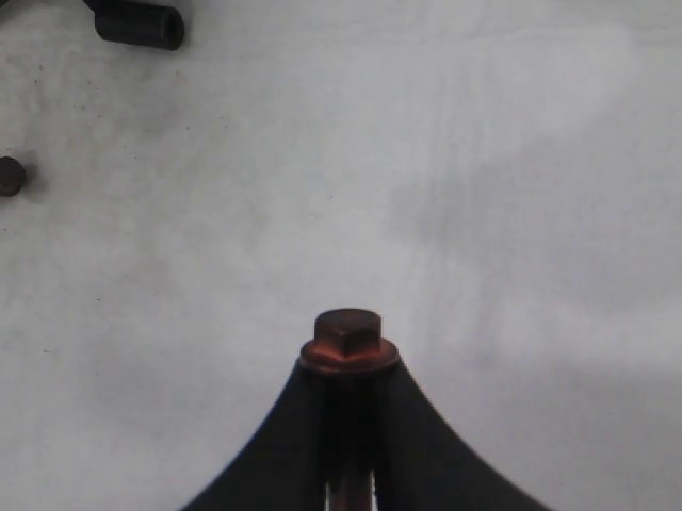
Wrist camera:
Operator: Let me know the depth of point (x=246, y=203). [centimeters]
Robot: 22.2 cm.
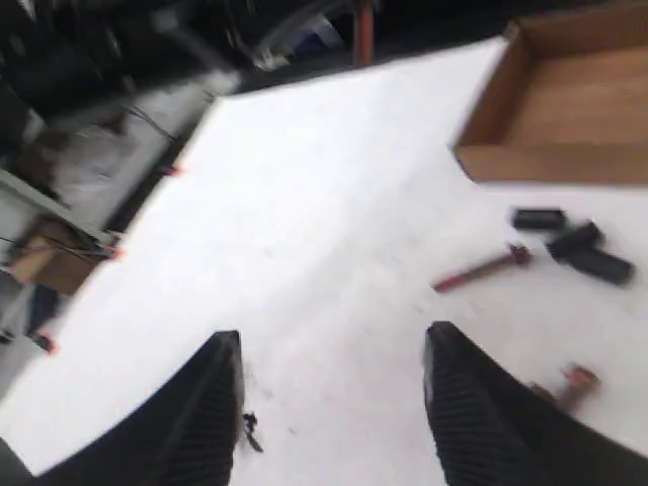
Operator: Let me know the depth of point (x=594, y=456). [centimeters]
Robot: 7.1 cm.
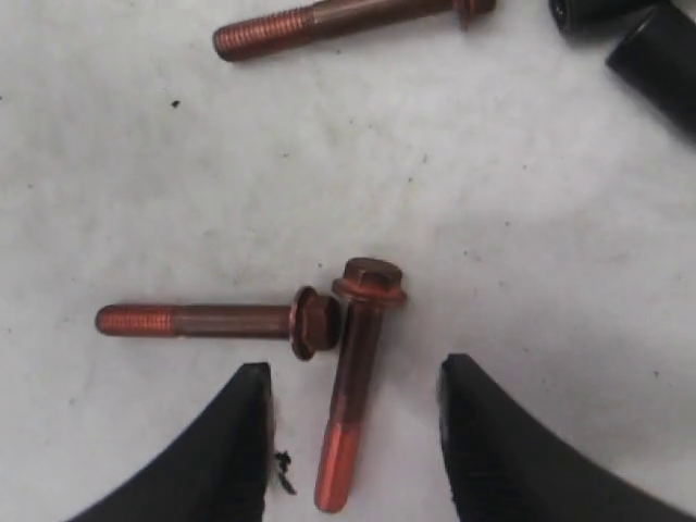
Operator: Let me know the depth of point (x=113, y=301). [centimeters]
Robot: 14.8 cm.
